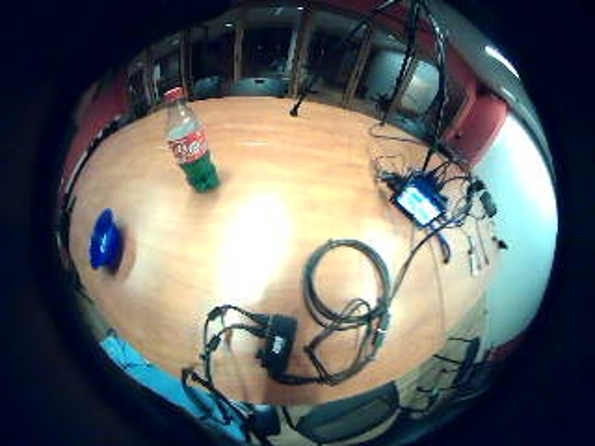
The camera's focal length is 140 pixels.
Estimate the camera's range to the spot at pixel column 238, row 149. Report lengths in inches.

~17.3 in

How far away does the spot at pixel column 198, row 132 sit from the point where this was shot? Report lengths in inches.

~8.2 in

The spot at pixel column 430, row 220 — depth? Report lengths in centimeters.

~28.6 cm

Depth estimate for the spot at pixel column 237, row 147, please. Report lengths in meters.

~0.447 m

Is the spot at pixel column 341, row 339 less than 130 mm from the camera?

no

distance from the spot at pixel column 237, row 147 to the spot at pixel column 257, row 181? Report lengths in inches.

~8.6 in

